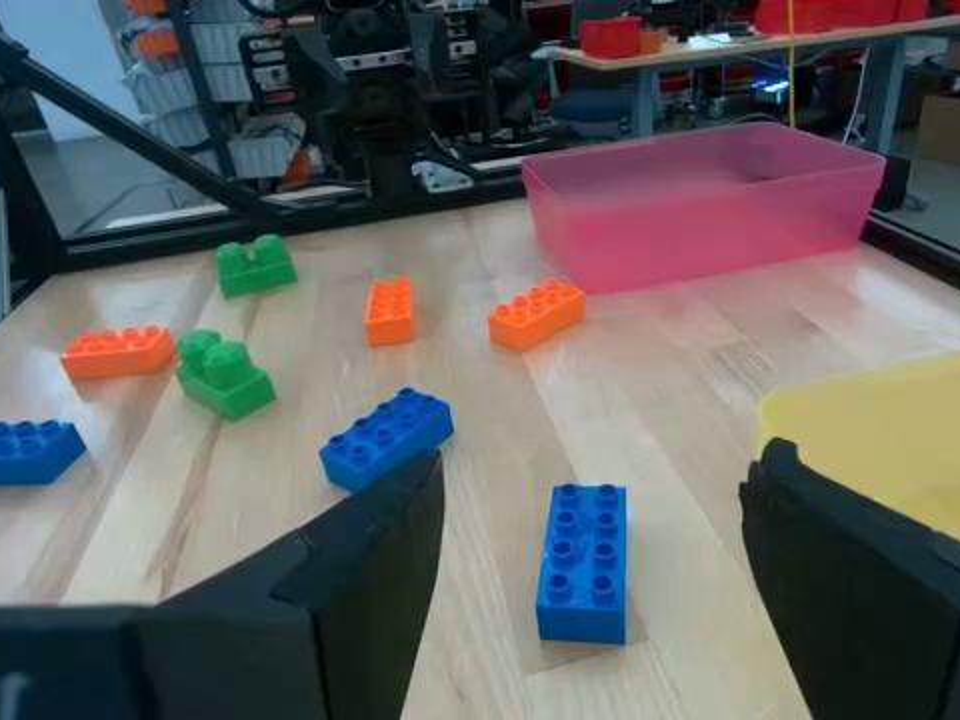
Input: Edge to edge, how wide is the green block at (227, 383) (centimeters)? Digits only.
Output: 6.1
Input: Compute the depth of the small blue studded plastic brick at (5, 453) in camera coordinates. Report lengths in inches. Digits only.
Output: 13.3
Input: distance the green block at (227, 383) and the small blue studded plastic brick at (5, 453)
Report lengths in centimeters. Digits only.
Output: 11.3
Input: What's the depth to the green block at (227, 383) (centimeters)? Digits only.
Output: 37.3
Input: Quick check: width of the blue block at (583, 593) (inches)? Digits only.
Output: 1.2
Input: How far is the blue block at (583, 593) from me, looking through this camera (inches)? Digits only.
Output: 9.0
